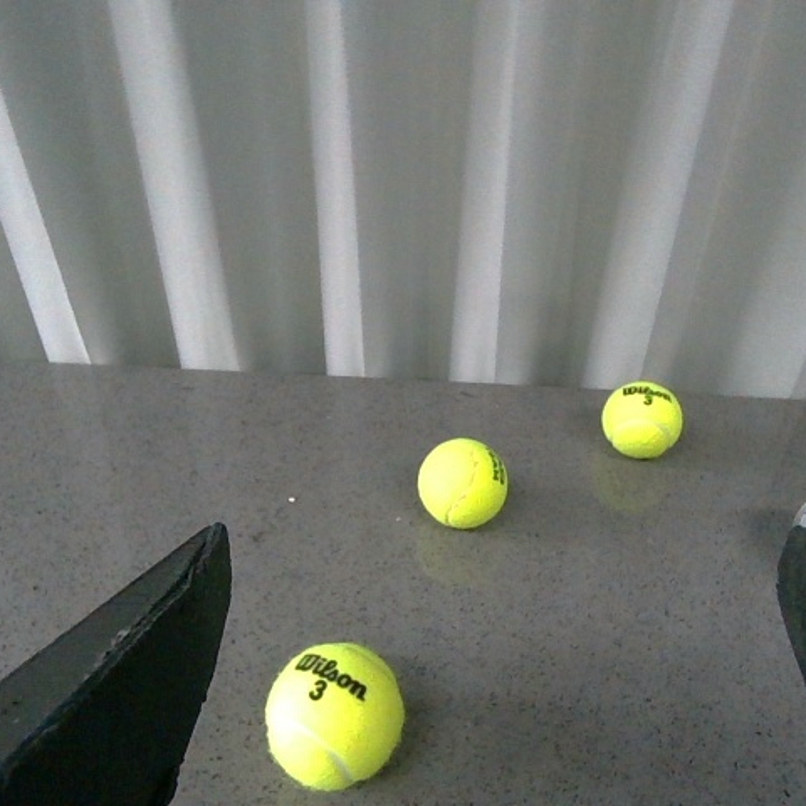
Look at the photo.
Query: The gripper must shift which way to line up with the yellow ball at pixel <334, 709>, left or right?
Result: Left
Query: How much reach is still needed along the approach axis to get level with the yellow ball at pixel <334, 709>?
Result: Around 12.4 cm
